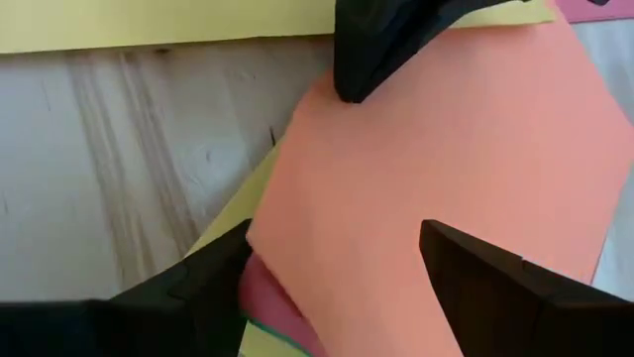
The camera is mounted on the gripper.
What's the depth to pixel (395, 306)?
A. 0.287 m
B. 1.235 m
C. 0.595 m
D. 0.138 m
D

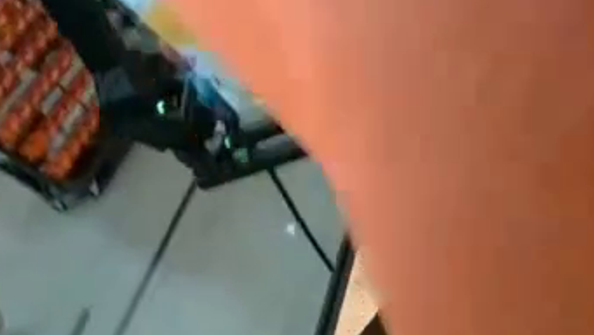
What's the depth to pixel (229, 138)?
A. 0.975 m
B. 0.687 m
B

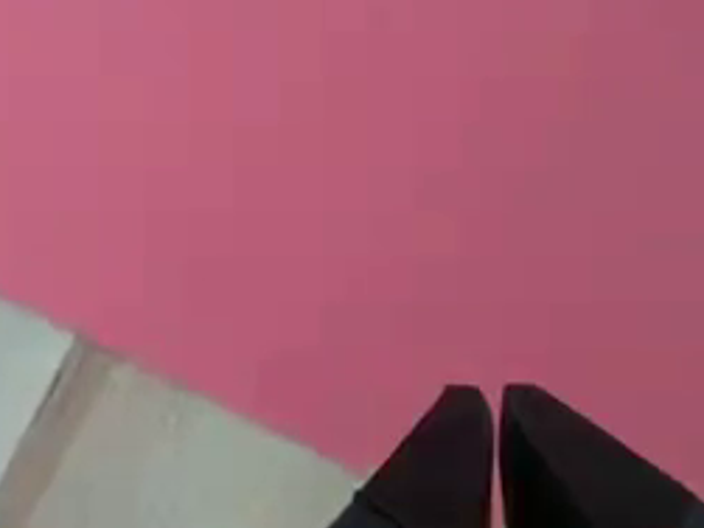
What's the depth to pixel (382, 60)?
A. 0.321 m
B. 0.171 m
B

